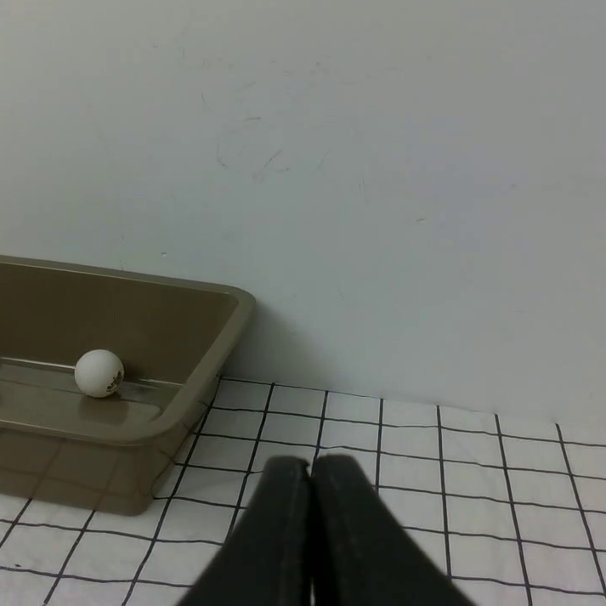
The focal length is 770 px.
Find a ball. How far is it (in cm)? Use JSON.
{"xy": [97, 373], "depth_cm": 65.6}
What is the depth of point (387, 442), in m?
0.623
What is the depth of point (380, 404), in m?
0.674
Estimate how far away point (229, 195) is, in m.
0.627
